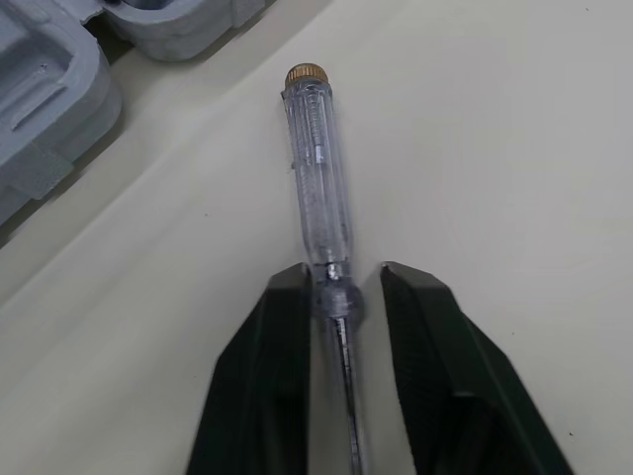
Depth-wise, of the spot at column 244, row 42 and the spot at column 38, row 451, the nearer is the spot at column 38, row 451.
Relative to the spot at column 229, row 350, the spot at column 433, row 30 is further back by 5.8cm.
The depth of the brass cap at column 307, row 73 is 10.5cm.
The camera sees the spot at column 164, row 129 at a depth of 11.3cm.
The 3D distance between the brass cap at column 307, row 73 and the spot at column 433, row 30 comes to 5.2cm.
